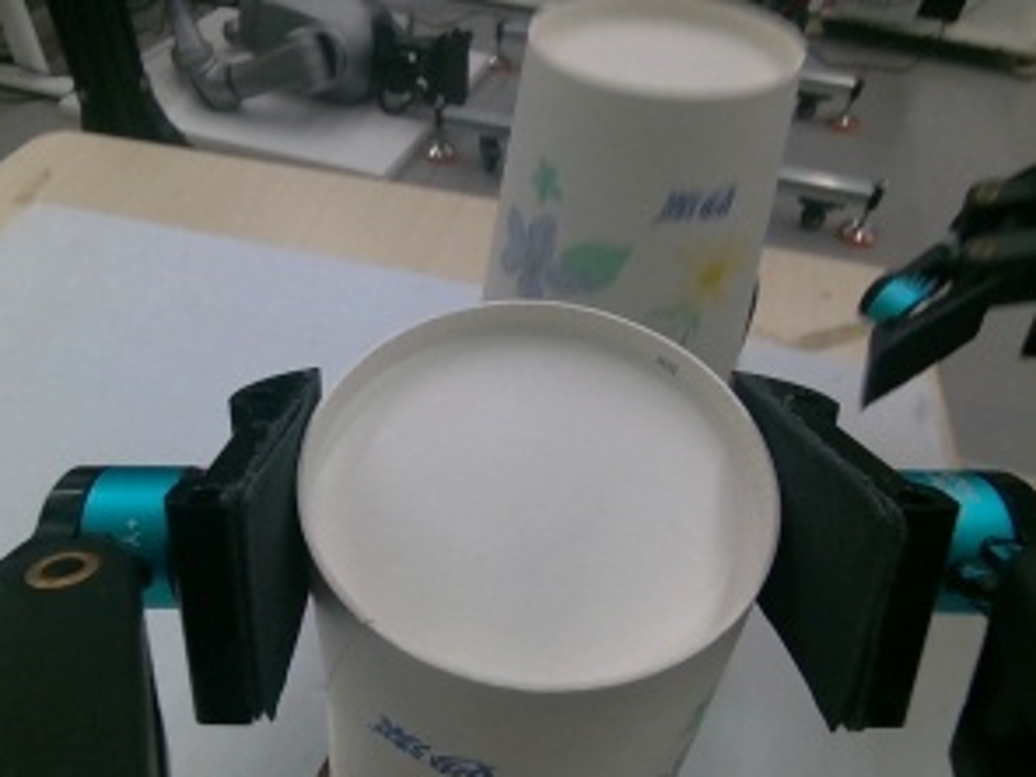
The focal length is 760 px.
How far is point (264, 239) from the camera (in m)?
0.444
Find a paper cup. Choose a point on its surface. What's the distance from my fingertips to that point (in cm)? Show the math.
Where the fingertips would meet: pixel (520, 470), depth ≈ 11.4 cm
Paper cup: pixel (659, 78), depth ≈ 13.3 cm
Ahead = object depth − fingertip depth = 13.3 − 11.4 = 1.9 cm
Right of the fingertips ≈ 2.6 cm
Down from the fingertips ≈ -6.7 cm
Straight-line distance = √(ahead² + right² + down²) = √(1.9² + 2.6² + (-6.7)²) = 7.4 cm
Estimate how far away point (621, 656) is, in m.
0.076
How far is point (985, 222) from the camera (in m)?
0.214
